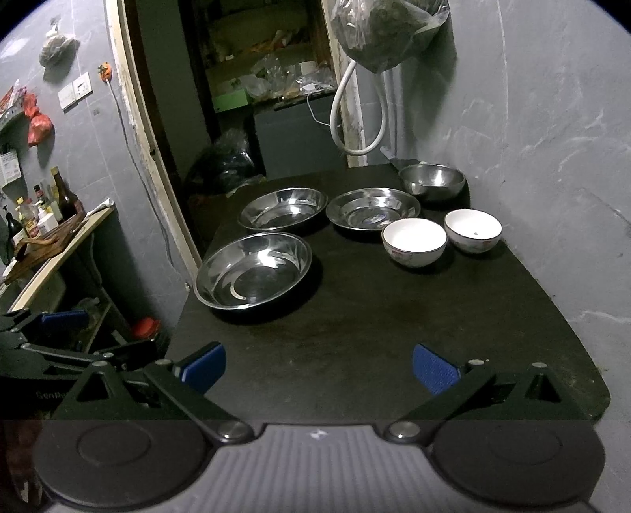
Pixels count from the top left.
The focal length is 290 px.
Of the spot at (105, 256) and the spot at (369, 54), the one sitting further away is the spot at (105, 256).
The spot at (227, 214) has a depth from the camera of 0.615m.
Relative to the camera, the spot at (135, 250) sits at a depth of 1.077m.
